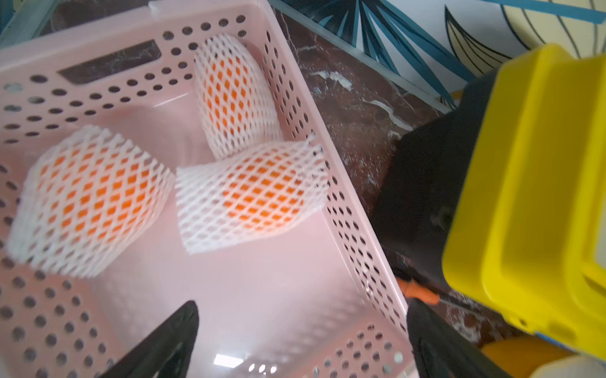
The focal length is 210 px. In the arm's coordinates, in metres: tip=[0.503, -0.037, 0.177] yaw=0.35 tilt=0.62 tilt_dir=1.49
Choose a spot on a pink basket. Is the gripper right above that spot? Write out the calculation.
Pink basket: at (301, 312)
Going straight down, the gripper lands at: (264, 248)
Gap right in the picture ≈ 0.044 m
Gap up in the picture ≈ -0.071 m
Picture right, in the arm's axes = (cos(yaw), sin(yaw)) = (cos(0.35), sin(0.35)) = (0.939, 0.343)
Picture up, in the arm's axes = (-sin(yaw), cos(yaw)) = (-0.343, 0.939)
Move = gap right × picture right + gap up × picture up = 0.044 × (0.939, 0.343) + (-0.071) × (-0.343, 0.939) = (0.066, -0.052) m
Goal = tip + move = (0.503, -0.037) + (0.066, -0.052) = (0.569, -0.089) m
Length of the move = √(0.066² + (-0.052)²) = 0.084 m
Lined up (within 0.02 m)? 0.084 ≥ 0.02, so no
